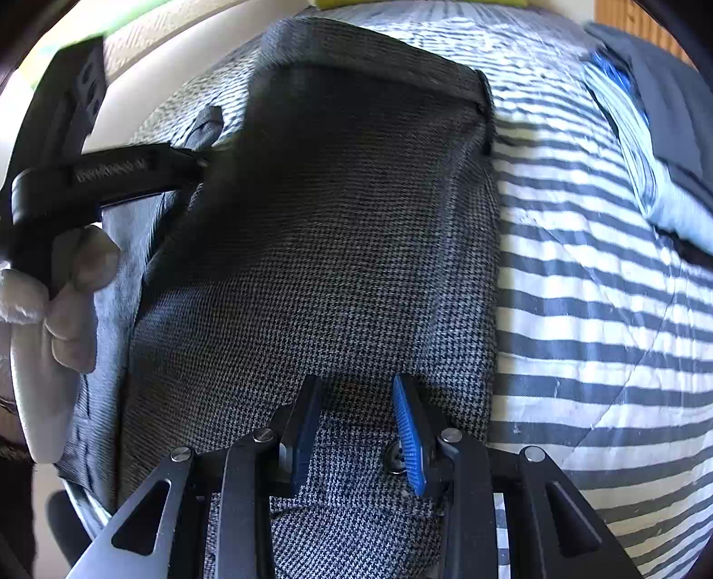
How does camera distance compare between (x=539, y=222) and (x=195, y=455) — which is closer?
(x=195, y=455)

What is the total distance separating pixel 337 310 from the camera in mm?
124

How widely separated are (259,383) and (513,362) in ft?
0.398

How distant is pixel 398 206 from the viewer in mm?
137

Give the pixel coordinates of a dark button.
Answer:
(394, 458)

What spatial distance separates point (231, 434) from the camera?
0.111 m

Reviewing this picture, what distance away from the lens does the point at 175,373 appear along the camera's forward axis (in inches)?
5.12

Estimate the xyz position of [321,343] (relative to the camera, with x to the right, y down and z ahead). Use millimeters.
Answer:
(-15, 24, 120)

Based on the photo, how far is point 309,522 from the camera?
8.8cm

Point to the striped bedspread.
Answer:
(603, 291)

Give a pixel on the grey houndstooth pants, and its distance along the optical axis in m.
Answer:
[333,246], 0.134 m

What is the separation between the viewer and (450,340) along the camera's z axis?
109 millimetres

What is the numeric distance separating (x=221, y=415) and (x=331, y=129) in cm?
17.7

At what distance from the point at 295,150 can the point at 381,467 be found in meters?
0.176

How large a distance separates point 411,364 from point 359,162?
114mm

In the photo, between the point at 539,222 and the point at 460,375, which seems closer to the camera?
the point at 460,375

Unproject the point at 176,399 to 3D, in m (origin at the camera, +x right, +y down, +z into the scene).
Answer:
(-0.102, 0.060, 0.124)

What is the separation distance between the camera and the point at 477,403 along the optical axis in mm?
96

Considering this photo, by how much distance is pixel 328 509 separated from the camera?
0.292 feet
